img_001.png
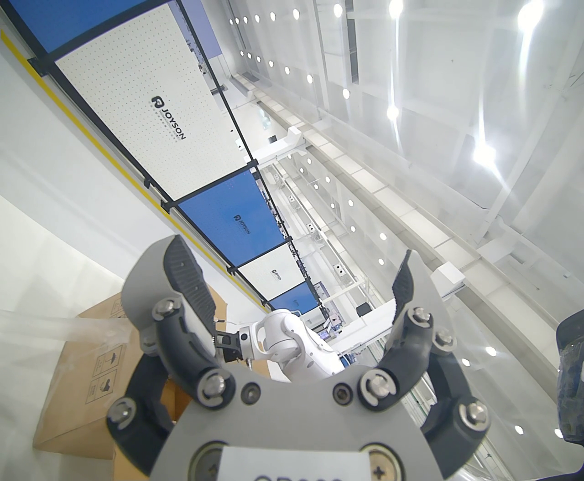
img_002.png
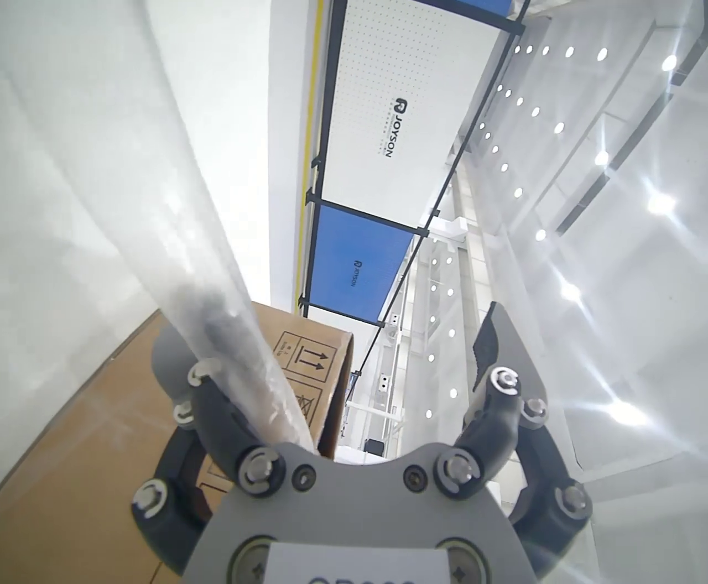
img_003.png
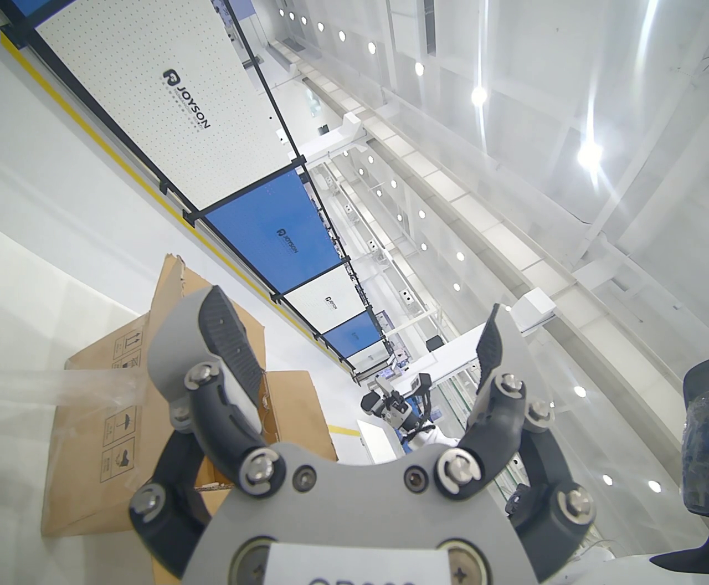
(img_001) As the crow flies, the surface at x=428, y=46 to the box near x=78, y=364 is 5.45 m.
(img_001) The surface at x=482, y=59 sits 2.96 m from the camera.
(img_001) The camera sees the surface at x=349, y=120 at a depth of 6.09 m.
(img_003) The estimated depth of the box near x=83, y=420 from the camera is 0.29 m.
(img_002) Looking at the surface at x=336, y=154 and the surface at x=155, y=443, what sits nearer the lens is the surface at x=155, y=443.
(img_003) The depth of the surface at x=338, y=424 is 3.50 m.
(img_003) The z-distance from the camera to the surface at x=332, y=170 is 8.00 m.
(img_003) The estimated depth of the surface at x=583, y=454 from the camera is 5.07 m.
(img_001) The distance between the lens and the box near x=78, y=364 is 0.31 m.
